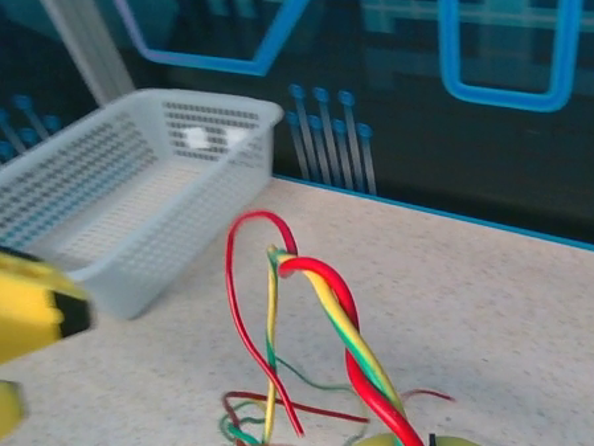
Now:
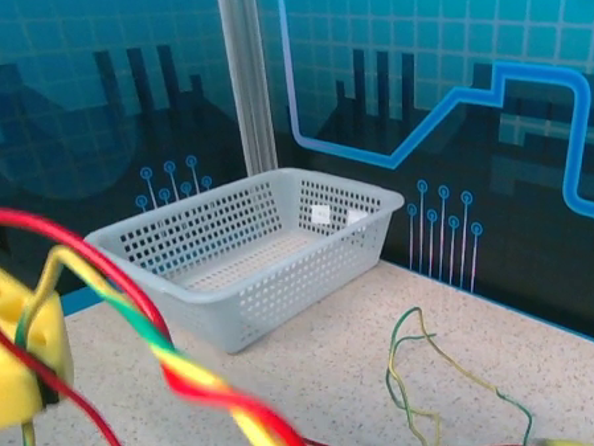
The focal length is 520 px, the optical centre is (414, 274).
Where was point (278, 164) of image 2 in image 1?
[133, 84]
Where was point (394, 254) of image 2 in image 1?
[287, 168]
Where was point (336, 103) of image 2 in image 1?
[176, 5]
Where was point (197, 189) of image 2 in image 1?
[43, 134]
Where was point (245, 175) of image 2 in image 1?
[96, 105]
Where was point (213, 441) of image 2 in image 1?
[131, 417]
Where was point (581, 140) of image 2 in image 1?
[452, 20]
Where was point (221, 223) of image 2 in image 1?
[88, 166]
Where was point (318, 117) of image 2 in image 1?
[160, 24]
